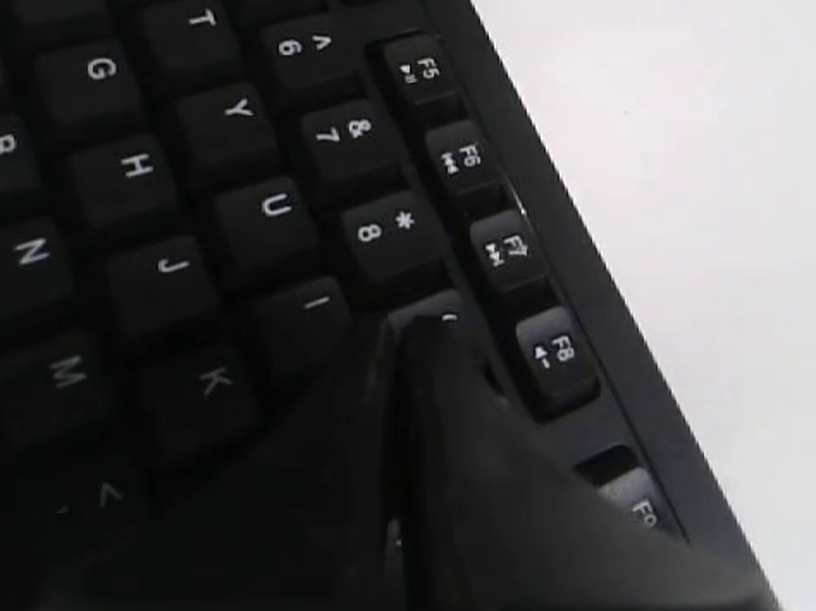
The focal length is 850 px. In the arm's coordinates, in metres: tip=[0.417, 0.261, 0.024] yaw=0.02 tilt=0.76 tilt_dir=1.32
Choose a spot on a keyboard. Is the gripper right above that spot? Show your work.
Keyboard: pixel (178, 109)
Where the gripper would land: (372, 431)
Offset right in the picture ≈ -0.035 m
Offset up in the picture ≈ 0.051 m
Picture right, in the arm's axes = (cos(yaw), sin(yaw)) = (cos(0.02), sin(0.02)) = (1.000, 0.020)
Picture up, in the arm's axes = (-sin(yaw), cos(yaw)) = (-0.020, 1.000)
Move = offset right × picture right + offset up × picture up = -0.035 × (1.000, 0.020) + 0.051 × (-0.020, 1.000) = (-0.036, 0.050) m
Goal = tip + move = (0.417, 0.261) + (-0.036, 0.050) = (0.381, 0.311) m
Length of the move = √((-0.036)² + 0.050²) = 0.062 m
Lined up (within 0.02 m)? 0.062 ≥ 0.02, so no
